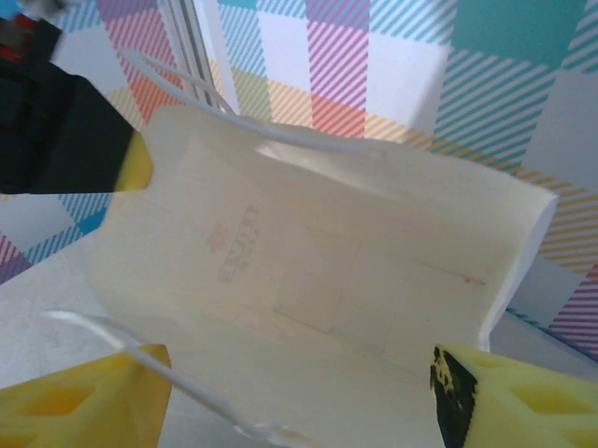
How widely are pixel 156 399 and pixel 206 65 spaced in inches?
24.59

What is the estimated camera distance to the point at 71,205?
1.951ft

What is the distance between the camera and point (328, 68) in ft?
1.42

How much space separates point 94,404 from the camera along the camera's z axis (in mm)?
64

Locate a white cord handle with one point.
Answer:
(140, 359)

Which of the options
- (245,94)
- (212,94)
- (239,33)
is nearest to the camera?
(239,33)

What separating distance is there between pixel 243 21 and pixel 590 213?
458mm

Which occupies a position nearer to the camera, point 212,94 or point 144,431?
point 144,431

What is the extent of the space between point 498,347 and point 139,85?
0.62 m

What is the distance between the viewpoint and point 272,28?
464mm

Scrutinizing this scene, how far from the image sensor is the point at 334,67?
1.396 feet

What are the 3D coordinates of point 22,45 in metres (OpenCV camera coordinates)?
(-0.103, -0.068, 0.138)

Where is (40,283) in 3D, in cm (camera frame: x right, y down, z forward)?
(-35.3, 8.1, 50.5)

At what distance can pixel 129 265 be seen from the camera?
0.21 metres

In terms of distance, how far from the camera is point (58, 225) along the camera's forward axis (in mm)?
593

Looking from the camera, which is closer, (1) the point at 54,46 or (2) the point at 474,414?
(2) the point at 474,414

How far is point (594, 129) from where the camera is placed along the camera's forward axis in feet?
0.90

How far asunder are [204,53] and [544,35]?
0.49m
